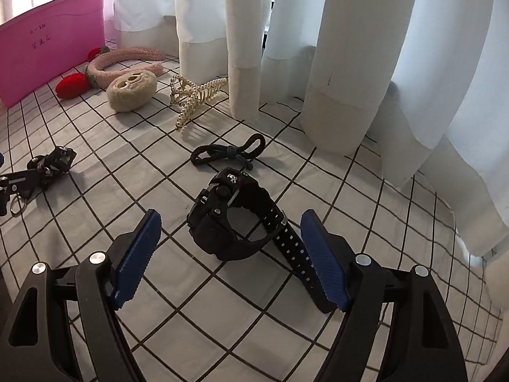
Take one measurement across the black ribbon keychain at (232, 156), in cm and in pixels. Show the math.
Real span ≈ 7.3 cm
Opposite edges: (194, 165), (263, 149)
Span in the image = √((263 - 194)² + (165 - 149)²) = 71 px
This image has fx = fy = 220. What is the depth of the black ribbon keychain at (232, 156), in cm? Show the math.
Depth = focal length × real span / span in the image = 220 × 7.3 / 71 = 22.6 cm
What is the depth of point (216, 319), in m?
0.13
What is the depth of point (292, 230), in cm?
16.1
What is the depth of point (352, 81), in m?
0.18
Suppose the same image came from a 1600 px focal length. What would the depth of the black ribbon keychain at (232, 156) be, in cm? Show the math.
Depth = focal length × real span / span in the image = 1600 × 7.3 / 71 = 164.5 cm
